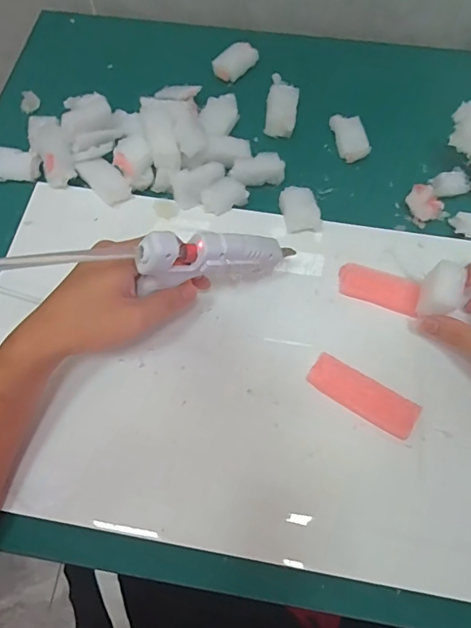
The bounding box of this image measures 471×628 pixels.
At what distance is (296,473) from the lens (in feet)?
1.136

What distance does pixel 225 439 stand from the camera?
0.354 m

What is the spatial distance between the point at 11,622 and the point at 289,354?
3.311ft

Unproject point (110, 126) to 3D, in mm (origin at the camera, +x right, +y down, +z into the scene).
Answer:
(-130, -196, 455)

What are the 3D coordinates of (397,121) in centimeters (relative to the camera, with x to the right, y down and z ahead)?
(18.0, -21.5, 48.7)

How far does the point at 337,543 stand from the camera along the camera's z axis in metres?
0.329

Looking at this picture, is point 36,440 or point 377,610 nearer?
point 377,610

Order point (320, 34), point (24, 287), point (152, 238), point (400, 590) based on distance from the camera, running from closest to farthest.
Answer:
point (152, 238) → point (400, 590) → point (24, 287) → point (320, 34)

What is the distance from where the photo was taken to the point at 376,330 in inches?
15.07

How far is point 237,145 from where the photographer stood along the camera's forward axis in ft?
1.439

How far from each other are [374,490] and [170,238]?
24.6 centimetres

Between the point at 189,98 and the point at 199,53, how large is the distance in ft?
0.327

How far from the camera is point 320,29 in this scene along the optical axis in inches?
22.04

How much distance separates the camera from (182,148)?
412mm

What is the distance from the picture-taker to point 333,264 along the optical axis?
0.411 meters

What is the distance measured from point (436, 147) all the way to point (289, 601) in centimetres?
44.8

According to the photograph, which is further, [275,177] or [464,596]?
[275,177]

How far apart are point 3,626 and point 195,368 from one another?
0.971 meters

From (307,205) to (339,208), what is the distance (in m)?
0.047

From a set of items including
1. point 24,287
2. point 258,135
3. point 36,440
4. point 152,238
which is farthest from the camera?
point 258,135

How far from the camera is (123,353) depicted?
1.241ft

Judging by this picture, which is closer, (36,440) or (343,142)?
(36,440)

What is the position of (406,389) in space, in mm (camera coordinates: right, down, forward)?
(142, 63, 363)
